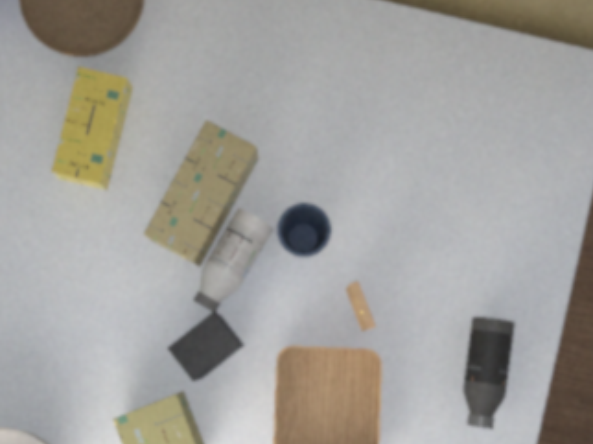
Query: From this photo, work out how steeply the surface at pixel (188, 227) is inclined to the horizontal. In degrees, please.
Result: 0 degrees
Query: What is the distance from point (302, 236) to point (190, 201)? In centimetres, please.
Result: 14.4 centimetres
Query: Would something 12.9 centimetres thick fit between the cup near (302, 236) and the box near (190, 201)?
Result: no
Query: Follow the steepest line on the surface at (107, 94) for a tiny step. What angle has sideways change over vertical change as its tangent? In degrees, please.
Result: 90 degrees
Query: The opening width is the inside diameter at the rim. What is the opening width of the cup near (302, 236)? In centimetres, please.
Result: 5.2 centimetres
